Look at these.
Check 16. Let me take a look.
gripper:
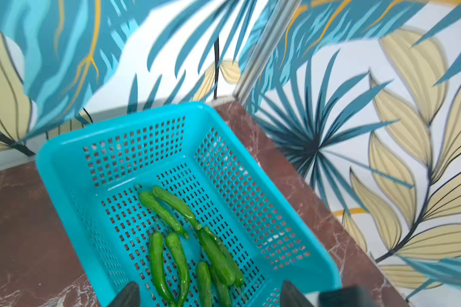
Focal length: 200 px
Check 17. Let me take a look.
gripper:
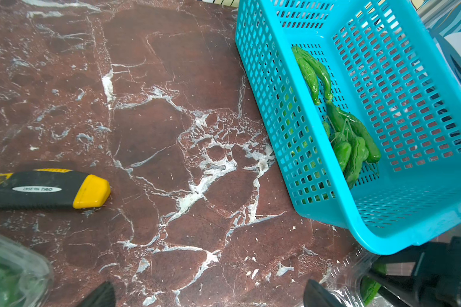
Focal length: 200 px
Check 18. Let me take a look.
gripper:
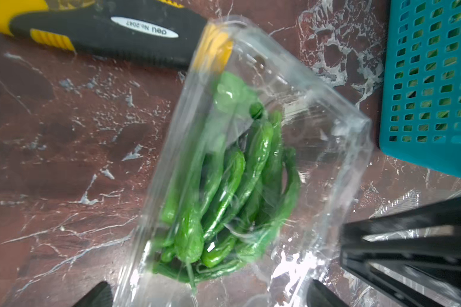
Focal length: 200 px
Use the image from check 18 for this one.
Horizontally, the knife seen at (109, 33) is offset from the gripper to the left.
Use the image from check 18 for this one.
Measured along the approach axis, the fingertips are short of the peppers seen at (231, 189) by 5 centimetres.
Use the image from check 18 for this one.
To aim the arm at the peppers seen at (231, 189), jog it 2 centimetres right and 2 centimetres up.
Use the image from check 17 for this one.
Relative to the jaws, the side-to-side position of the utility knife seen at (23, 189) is 16 centimetres left.
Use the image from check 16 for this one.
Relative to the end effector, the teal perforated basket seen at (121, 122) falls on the left.
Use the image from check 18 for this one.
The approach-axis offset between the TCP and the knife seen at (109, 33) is 7 centimetres.
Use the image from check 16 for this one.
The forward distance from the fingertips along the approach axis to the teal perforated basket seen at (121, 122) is 22 centimetres.
